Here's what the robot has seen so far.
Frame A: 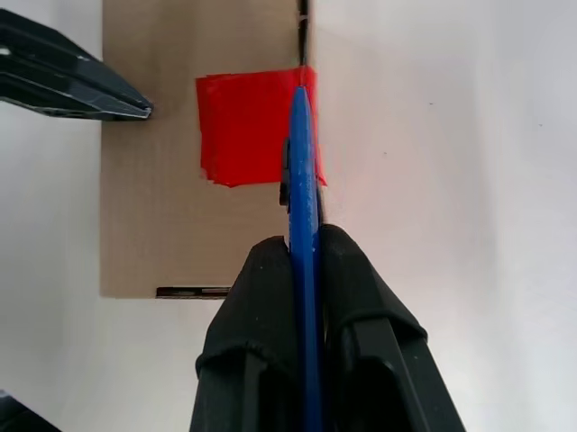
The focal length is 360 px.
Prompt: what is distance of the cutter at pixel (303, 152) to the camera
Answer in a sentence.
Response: Its depth is about 87 millimetres.

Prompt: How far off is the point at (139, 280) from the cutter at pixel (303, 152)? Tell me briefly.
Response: Somewhere around 93 millimetres.

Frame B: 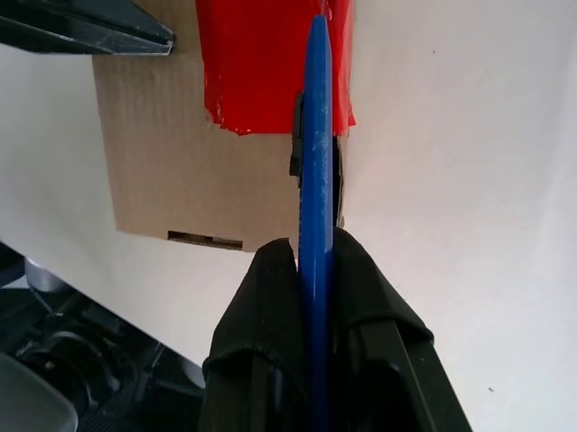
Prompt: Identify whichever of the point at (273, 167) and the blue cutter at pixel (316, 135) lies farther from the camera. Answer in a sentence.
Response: The more distant is the point at (273, 167).

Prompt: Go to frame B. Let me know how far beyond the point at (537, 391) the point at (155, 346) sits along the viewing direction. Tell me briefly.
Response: Roughly 170 millimetres.

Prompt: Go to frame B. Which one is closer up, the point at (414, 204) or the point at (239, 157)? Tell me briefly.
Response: Looks like the point at (239, 157).

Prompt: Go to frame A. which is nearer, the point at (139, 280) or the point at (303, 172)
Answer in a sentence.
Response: That's the point at (303, 172).

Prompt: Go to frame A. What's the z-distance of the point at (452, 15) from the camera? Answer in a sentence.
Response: It's 198 millimetres away.

